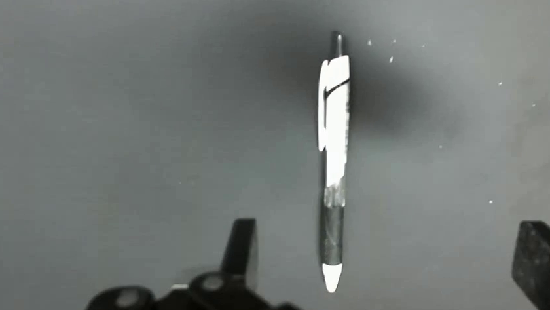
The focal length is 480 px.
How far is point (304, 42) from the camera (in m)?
0.227
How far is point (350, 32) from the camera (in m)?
0.226
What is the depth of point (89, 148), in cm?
24.6
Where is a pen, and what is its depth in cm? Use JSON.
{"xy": [332, 90], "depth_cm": 22.9}
